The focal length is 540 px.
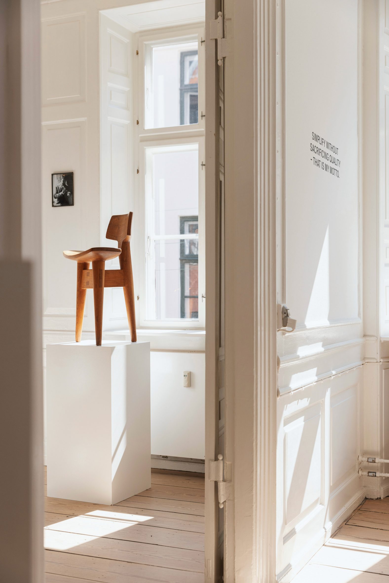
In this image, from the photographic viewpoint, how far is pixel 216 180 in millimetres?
2092

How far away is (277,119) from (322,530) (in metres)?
1.84

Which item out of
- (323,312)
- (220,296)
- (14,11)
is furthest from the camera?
(323,312)

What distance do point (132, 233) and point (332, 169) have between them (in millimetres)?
1893

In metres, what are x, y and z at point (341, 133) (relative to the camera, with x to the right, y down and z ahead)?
(0.78, -0.84, 2.88)

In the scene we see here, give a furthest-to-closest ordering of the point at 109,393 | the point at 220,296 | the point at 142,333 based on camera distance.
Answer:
the point at 142,333, the point at 109,393, the point at 220,296

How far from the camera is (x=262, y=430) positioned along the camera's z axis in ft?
6.53

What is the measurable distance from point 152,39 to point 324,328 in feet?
9.26

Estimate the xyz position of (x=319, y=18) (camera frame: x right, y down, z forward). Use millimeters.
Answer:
(585, -1278, 2547)

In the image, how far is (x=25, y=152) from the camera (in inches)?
12.9

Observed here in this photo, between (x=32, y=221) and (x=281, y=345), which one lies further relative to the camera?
(x=281, y=345)

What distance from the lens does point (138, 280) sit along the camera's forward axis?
4.27 meters

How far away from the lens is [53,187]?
13.4 feet

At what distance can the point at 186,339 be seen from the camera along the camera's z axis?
3814mm

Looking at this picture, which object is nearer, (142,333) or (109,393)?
(109,393)

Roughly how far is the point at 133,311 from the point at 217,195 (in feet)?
5.30

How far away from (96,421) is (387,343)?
181cm

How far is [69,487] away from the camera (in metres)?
3.24

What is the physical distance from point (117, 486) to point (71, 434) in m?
0.40

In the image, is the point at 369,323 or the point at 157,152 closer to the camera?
the point at 369,323

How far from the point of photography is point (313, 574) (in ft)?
7.33

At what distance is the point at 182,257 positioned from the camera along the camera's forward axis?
4195 mm

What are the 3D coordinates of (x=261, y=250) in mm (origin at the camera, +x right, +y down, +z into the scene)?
(245, -148, 1989)
